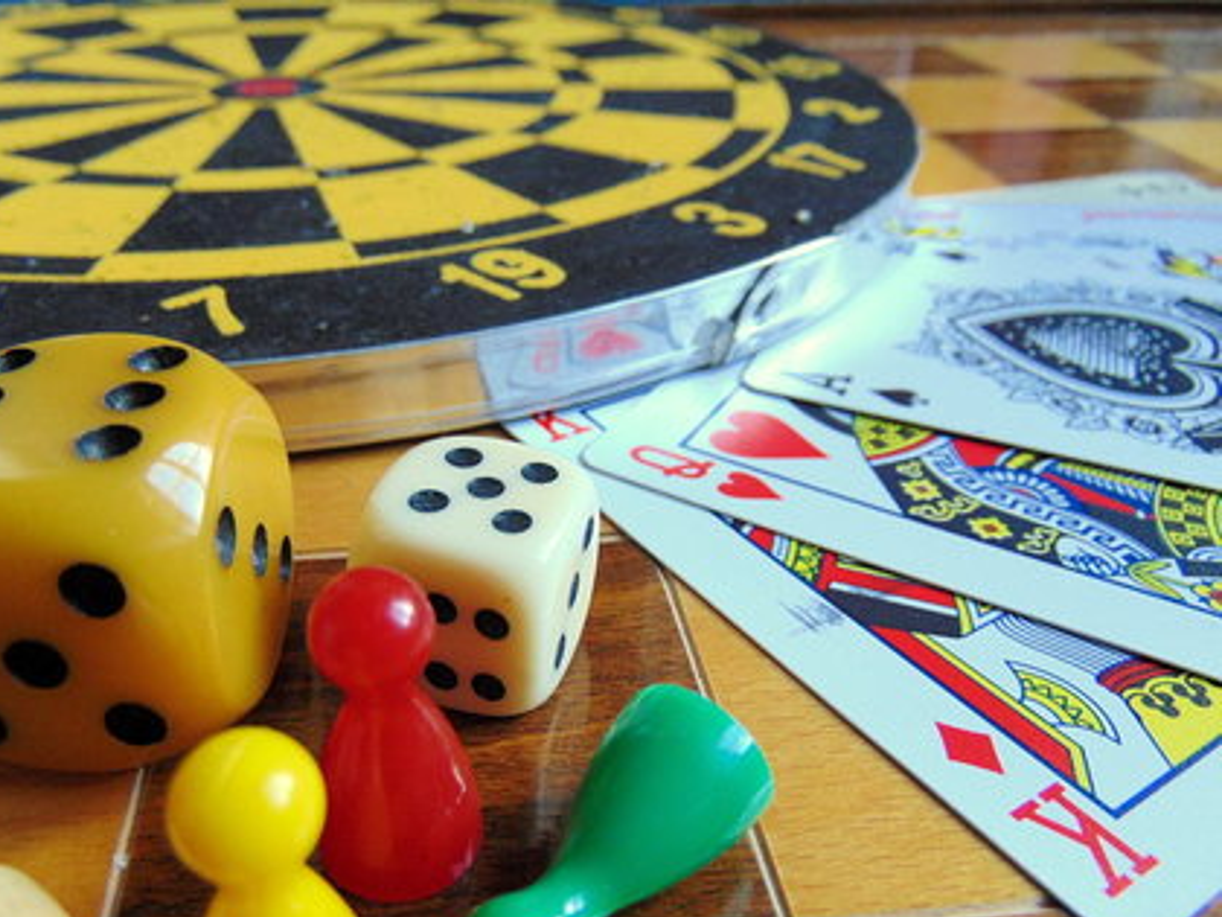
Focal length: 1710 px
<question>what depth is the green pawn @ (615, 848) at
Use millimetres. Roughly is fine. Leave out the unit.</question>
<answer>105</answer>
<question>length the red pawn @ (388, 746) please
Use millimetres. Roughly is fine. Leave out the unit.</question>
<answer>21</answer>
